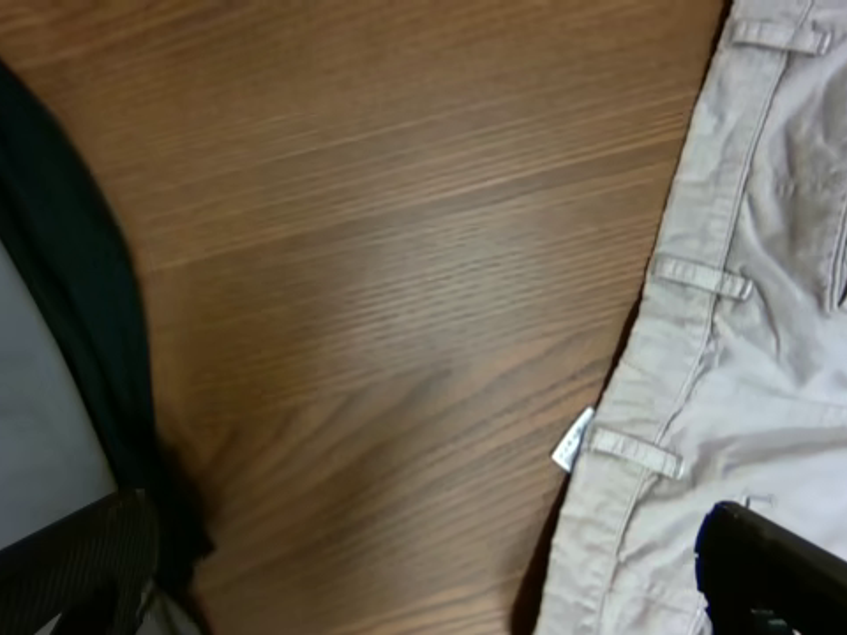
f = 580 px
Question: Robot self-check: advance 10 cm in gripper direction; still short of the black garment near 59,265?
Answer: yep

Question: Is the black garment near 59,265 located at the right of the gripper, in this picture?
Answer: nope

